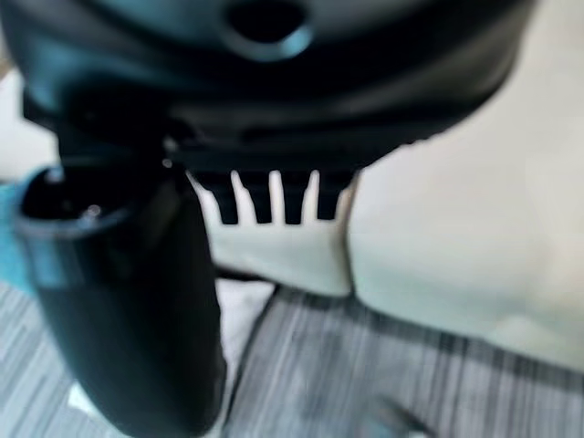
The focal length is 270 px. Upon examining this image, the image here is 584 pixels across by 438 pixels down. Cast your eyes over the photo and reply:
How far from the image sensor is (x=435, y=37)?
49 mm

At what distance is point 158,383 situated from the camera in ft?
0.251

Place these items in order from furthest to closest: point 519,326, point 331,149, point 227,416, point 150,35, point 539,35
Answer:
point 227,416, point 519,326, point 539,35, point 331,149, point 150,35

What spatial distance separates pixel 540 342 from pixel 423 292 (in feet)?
0.518

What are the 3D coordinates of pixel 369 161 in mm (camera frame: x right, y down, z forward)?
(20, -17, 72)

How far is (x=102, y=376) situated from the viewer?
0.234 feet

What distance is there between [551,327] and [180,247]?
41.2 centimetres

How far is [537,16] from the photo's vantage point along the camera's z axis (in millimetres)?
233

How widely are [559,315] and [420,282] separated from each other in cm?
13.6

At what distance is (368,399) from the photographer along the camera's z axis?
487 millimetres

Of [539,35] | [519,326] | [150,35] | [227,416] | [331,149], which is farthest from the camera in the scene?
[227,416]

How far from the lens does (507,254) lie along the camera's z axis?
246mm

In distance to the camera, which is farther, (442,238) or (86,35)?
(442,238)

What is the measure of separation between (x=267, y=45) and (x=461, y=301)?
37.2 cm

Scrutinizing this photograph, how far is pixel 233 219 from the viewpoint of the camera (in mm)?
111

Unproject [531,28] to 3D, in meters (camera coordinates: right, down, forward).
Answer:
(0.206, -0.171, 0.231)

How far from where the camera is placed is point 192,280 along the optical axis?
0.253 feet

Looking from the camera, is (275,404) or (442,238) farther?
(275,404)

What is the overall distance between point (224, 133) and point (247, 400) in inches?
24.49

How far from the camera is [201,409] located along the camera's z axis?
0.093 meters

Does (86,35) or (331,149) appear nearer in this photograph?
(86,35)

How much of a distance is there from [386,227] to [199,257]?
242 mm

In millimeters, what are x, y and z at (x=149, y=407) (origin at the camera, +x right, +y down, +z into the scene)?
(-42, 52, 80)
